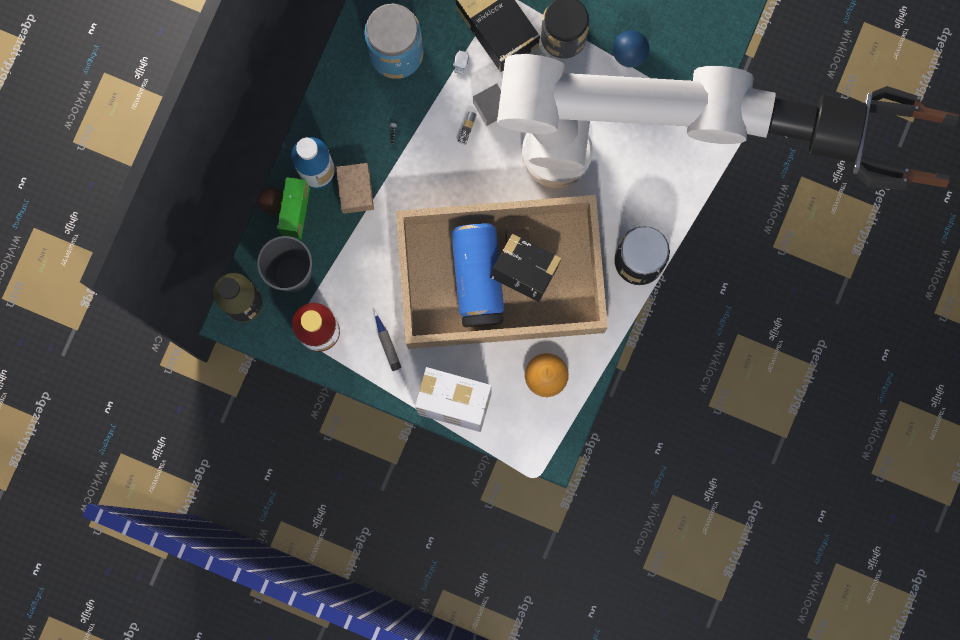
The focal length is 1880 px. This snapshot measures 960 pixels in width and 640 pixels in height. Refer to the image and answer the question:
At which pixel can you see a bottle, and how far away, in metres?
(313,162), 2.743 metres

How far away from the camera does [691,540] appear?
3617 mm

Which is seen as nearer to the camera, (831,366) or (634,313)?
(634,313)

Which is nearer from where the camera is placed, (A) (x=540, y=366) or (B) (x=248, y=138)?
(A) (x=540, y=366)

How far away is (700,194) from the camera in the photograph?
288.0 cm

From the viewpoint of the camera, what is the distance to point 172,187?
2.817 m

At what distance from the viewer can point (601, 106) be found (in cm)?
251.9

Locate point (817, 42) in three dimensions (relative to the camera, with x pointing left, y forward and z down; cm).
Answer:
(-67.1, 373.5, -55.2)

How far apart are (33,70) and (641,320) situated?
130.4cm

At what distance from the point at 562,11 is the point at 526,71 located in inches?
13.45

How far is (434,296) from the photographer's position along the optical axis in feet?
9.383

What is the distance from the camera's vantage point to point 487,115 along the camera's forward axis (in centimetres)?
285.4

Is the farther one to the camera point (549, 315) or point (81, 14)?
point (81, 14)

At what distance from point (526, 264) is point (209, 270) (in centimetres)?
77.2

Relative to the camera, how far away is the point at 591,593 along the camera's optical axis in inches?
141.96

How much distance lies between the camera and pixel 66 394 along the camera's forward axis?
143.95 inches

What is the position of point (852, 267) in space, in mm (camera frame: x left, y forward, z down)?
(-730, 3680, -103)

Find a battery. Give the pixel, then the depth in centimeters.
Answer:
(467, 128), 288.0 centimeters

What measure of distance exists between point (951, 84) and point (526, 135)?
1236 millimetres
